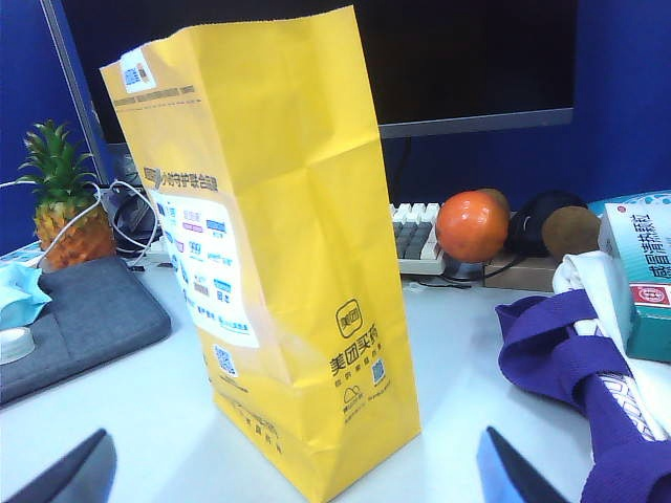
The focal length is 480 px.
What's the left-right separation from the fingertips to the bag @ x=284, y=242? Reply in plain English. It comes to 2.3 centimetres to the left.
Measured only along the gripper's pointing direction, how far away from the fingertips is the bag? Reply in plain English. Around 14.4 centimetres to go.
